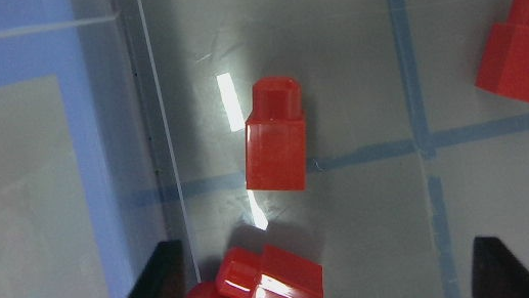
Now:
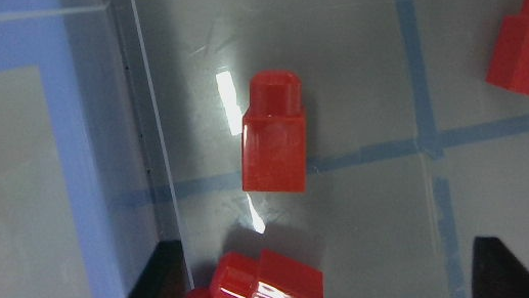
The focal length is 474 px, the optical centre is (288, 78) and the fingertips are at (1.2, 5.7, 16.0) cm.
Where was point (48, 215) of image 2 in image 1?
[67, 213]
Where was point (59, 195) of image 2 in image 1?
[77, 194]
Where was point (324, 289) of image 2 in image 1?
[324, 281]
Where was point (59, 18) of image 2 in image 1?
[73, 30]
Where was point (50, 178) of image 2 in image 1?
[68, 179]
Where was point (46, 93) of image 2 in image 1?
[63, 100]
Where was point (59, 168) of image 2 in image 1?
[76, 170]
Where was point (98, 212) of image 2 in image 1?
[111, 210]
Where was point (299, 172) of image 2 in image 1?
[299, 172]
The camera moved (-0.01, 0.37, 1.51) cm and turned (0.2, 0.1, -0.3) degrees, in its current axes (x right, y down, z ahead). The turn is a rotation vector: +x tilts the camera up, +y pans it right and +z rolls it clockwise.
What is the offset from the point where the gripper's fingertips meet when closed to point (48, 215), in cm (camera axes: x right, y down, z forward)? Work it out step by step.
In image 1: (67, 213)
Lens distortion: small
With the camera's turn undone = (67, 213) rotated by (-0.2, -0.1, 0.3) degrees = (65, 214)
Parallax in x = 65 - 48 = 17 px
Pixels from centre = 65 - 288 = -223 px
Depth = (focal length * move right - pixels from centre * move ahead) / parallax = (474 * (-0.01) - (-223) * 1.51) / 17 = (-4.74 - (-336.73)) / 17 = 331.99 / 17 = 19.5 cm
Right of the camera = (x - centre x) * depth / focal length = (48 - 288) * 19.5 / 474 = -9.9 cm
Down from the camera = (y - centre y) * depth / focal length = (215 - 78) * 19.5 / 474 = 5.6 cm
Offset = (right, down, depth) - fingertips = (-9.9, 5.6, 19.5) - (1.2, 5.7, 16.0) = (-11.1, -0.1, 3.5) cm
Is that point where the fingertips would close? no
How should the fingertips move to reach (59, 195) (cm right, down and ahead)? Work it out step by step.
In image 1: (77, 194)
Lens distortion: small
With the camera's turn undone = (77, 194) rotated by (-0.2, -0.1, 0.3) degrees = (75, 195)
Parallax in x = 75 - 59 = 16 px
Pixels from centre = 75 - 288 = -213 px
Depth = (focal length * move right - pixels from centre * move ahead) / parallax = (474 * (-0.01) - (-213) * 1.51) / 16 = (-4.74 - (-321.63)) / 16 = 316.89 / 16 = 19.8 cm
Right of the camera = (x - centre x) * depth / focal length = (59 - 288) * 19.8 / 474 = -9.6 cm
Down from the camera = (y - centre y) * depth / focal length = (195 - 78) * 19.8 / 474 = 4.9 cm
Offset = (right, down, depth) - fingertips = (-9.6, 4.9, 19.8) - (1.2, 5.7, 16.0) = (-10.8, -0.8, 3.8) cm
Is that point where the fingertips would close? no
